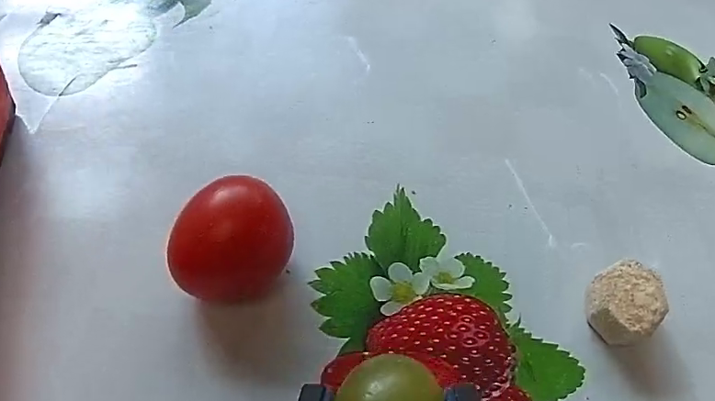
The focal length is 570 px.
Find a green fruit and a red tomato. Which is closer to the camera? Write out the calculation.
Green fruit: at (391, 400), depth ≈ 11.1 cm
Red tomato: at (232, 230), depth ≈ 13.4 cm
Depths: 11.1 < 13.4
Answer: green fruit
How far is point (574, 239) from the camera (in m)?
0.183
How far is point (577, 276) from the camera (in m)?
0.176
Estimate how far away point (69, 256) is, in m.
0.150
